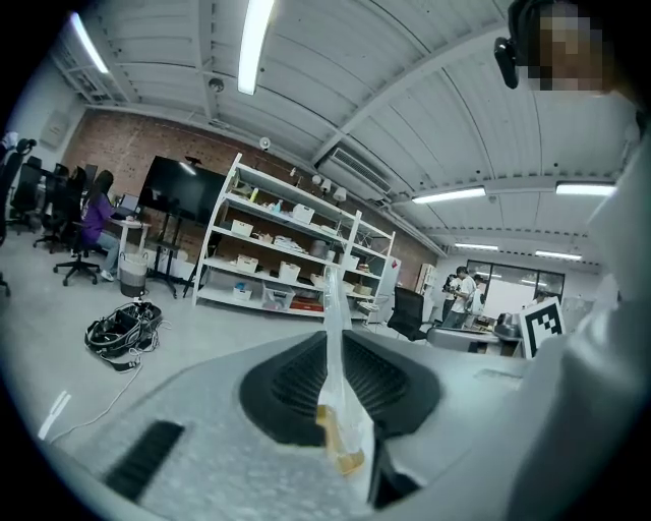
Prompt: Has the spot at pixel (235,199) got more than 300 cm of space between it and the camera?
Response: No

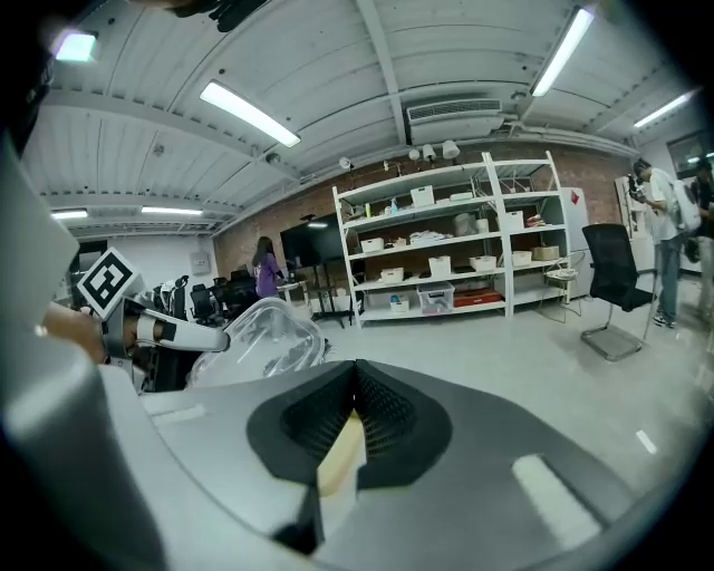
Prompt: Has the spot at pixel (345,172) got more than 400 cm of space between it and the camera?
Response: No

